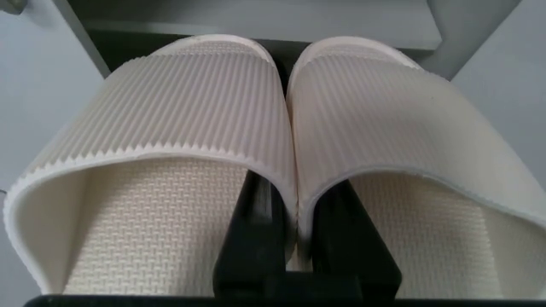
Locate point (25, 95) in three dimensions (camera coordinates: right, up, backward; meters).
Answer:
(-0.215, 0.049, -0.246)

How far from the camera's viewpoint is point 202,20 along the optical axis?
0.248 m

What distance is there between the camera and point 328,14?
25.4cm

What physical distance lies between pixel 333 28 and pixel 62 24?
8.05 inches

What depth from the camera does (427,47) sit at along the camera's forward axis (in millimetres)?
267

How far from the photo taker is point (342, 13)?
257 mm

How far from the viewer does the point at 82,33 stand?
198 mm

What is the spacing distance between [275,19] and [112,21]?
15.0 cm

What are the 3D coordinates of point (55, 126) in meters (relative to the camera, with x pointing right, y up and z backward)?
(-0.219, 0.024, -0.285)

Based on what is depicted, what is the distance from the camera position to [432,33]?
262mm

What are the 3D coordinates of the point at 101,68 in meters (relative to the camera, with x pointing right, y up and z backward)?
(-0.135, 0.065, -0.224)

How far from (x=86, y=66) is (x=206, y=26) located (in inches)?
3.96

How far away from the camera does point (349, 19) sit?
25.5 centimetres

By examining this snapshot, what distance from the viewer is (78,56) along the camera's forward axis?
0.209 metres

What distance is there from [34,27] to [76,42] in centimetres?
2.4

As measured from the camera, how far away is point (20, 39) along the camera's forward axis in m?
0.196

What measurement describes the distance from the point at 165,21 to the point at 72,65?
0.281ft

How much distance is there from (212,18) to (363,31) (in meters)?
0.135
